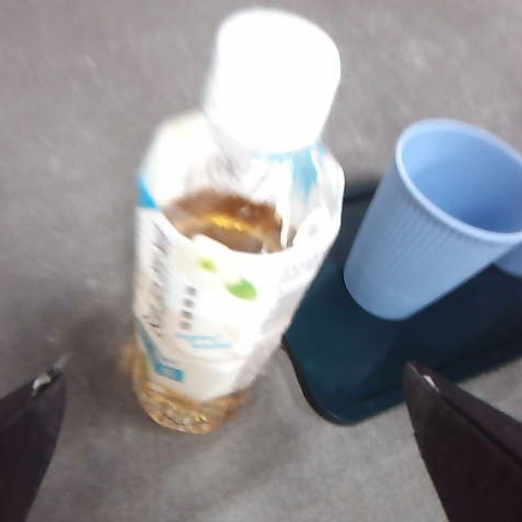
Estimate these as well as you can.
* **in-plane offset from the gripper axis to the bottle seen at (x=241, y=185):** right 0.1 cm, up 4.3 cm
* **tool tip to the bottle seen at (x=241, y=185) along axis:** 3.1 cm
